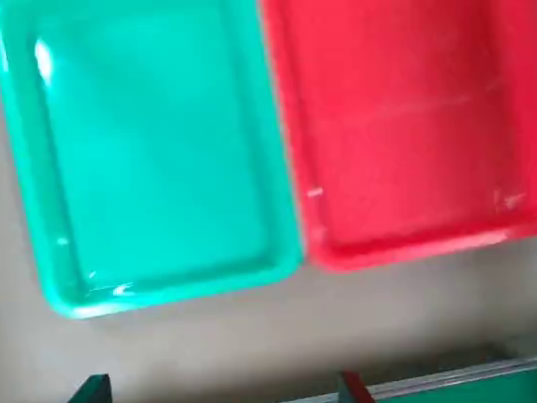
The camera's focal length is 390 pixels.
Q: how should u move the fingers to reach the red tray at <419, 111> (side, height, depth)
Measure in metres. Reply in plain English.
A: Go 0.184 m to the right, 0.159 m up and 0.263 m forward.
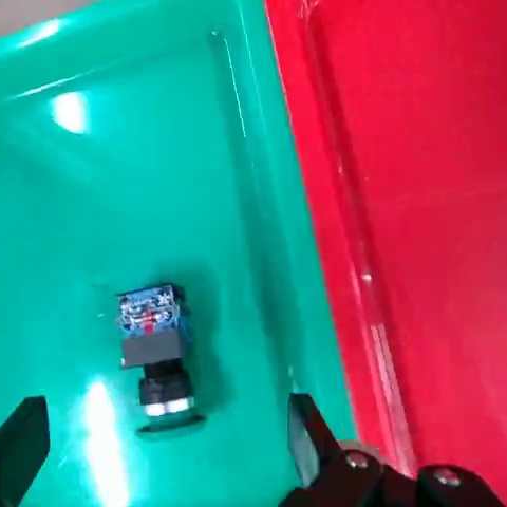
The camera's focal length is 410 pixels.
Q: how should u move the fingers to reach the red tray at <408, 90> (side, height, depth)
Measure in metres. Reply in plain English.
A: Go 0.128 m to the right, 0.138 m up and 0.089 m forward.
